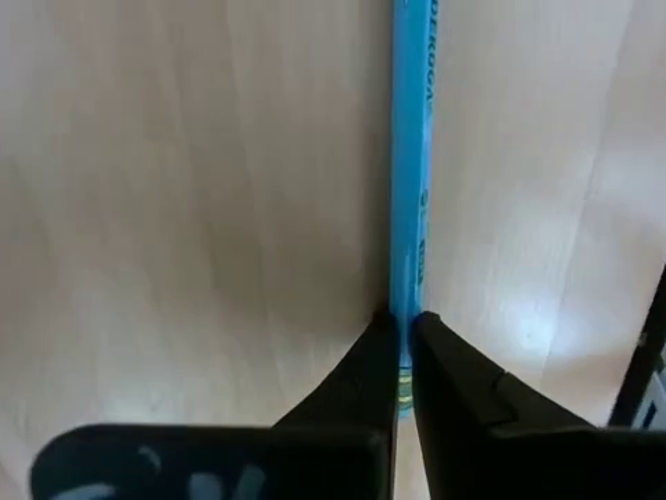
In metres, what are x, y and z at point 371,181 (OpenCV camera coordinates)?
(0.007, -0.012, 0.078)

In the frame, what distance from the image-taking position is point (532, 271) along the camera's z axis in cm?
9.9

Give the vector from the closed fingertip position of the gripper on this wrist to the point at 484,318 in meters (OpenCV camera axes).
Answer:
(0.021, -0.004, -0.007)

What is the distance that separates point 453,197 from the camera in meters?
0.085

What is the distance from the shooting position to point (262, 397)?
9.3cm

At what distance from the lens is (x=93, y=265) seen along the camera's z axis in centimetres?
7.1

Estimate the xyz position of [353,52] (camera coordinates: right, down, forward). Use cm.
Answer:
(0.3, -3.0, 6.7)

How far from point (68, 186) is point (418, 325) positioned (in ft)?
0.216

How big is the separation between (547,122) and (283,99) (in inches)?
1.96

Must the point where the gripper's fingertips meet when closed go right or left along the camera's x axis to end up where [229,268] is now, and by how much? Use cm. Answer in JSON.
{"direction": "left", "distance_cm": 3.1}

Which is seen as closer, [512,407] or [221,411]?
[512,407]

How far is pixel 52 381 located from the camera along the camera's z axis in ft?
0.255

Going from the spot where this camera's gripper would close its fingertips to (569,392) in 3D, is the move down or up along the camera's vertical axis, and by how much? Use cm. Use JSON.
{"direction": "down", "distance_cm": 2.1}

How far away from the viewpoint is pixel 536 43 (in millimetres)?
75

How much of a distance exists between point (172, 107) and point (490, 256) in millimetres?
67

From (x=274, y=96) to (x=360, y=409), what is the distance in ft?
0.152

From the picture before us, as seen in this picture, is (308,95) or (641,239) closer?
(308,95)

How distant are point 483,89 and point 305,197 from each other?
0.036 metres

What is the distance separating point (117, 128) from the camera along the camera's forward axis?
6.3cm

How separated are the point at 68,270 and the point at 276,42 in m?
0.047

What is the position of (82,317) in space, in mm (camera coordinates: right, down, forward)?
(-41, 11, 74)

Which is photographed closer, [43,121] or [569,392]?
[43,121]

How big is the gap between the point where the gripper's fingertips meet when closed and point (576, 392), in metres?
0.064

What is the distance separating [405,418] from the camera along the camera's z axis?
8.7 centimetres

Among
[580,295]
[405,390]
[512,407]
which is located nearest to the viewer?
[512,407]

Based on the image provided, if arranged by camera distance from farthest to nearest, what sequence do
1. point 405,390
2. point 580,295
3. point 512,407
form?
1. point 580,295
2. point 405,390
3. point 512,407

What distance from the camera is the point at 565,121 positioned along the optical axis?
0.084 metres
